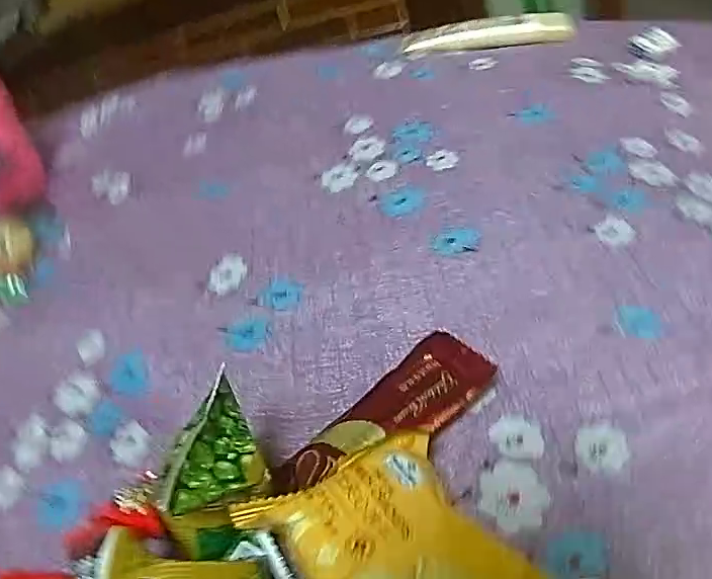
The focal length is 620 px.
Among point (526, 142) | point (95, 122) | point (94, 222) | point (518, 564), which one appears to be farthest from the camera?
point (95, 122)

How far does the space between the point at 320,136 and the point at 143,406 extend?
0.226m

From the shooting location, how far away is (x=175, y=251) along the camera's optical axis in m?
0.347

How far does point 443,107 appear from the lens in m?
0.398

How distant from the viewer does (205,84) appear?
54.2 cm

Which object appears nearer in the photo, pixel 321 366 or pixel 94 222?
pixel 321 366

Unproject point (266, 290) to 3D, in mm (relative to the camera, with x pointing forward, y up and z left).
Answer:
(296, 0, 43)

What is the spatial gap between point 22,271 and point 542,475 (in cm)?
36.0

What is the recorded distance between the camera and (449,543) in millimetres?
148

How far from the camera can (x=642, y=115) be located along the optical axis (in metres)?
0.341

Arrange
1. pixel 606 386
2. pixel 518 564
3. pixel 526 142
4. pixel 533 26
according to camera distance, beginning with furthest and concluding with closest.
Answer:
pixel 533 26
pixel 526 142
pixel 606 386
pixel 518 564

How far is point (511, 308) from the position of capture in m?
0.247

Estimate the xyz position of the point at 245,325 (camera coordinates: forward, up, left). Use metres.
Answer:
(0.280, -0.016, 0.050)

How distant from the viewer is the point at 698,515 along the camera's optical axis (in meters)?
0.159

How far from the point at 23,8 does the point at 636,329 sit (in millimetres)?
1542

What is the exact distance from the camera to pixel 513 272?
26.3 centimetres

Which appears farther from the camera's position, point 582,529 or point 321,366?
point 321,366

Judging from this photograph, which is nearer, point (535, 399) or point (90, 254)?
point (535, 399)

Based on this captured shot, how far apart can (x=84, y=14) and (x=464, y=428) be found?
116.9 centimetres

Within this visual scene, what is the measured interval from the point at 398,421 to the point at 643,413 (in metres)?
0.085

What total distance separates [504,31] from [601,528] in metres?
0.413

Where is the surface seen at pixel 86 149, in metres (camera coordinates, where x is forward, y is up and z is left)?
(0.532, 0.140, 0.247)

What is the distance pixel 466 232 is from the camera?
293 millimetres
